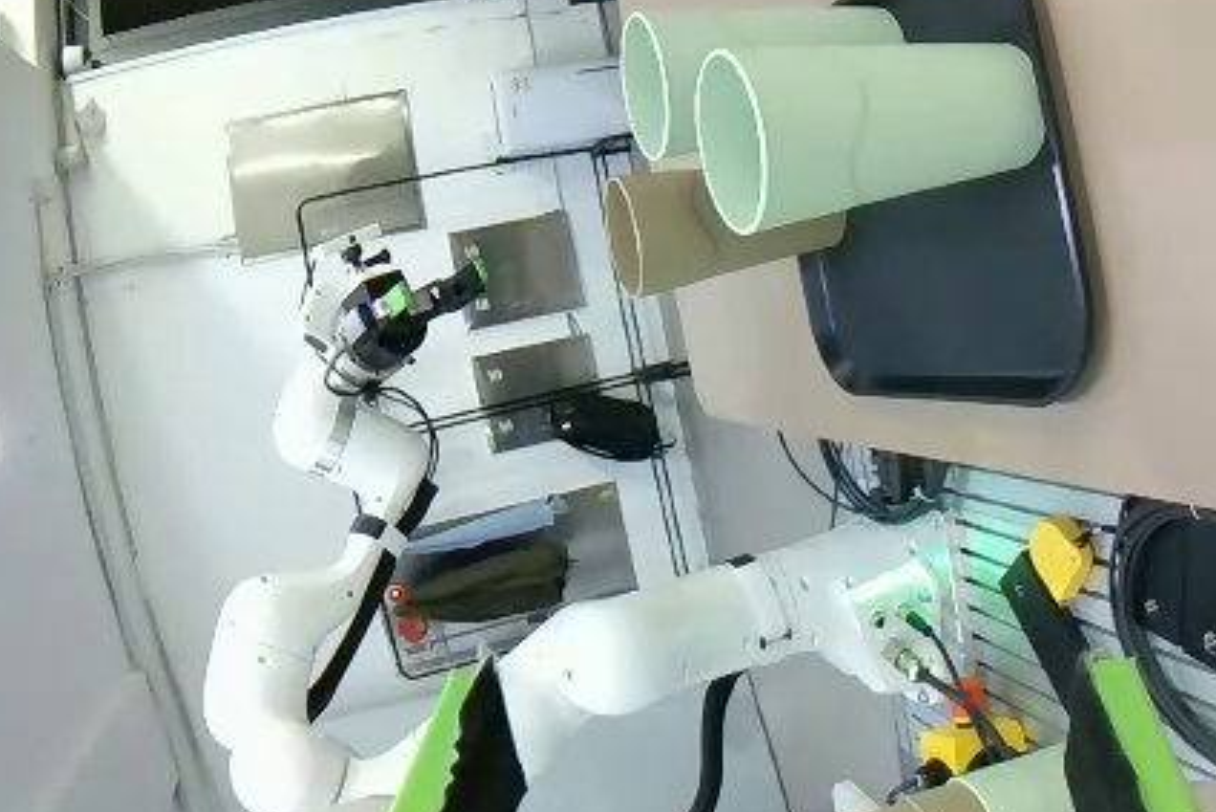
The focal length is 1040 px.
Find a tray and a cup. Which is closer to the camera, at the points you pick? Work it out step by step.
Tray: at (950, 296), depth ≈ 62.9 cm
Cup: at (810, 133), depth ≈ 43.9 cm
Comparison: 43.9 < 62.9
Answer: cup
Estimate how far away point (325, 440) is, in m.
1.033
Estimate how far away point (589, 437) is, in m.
4.149
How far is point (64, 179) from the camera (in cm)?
364.4
